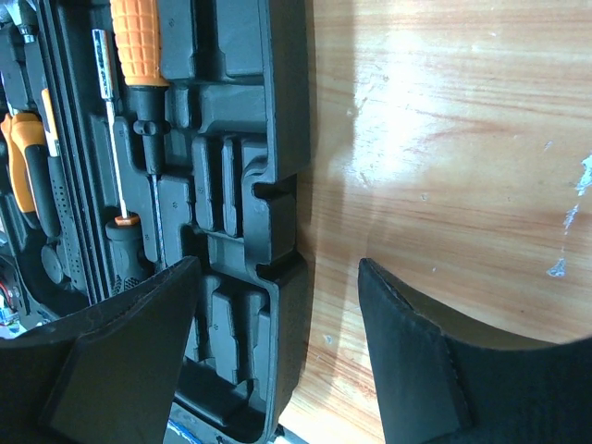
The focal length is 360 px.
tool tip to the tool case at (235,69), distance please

79 millimeters

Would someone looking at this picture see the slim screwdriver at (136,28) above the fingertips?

yes

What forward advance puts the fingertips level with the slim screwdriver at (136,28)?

80 millimeters

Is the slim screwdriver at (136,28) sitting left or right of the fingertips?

left

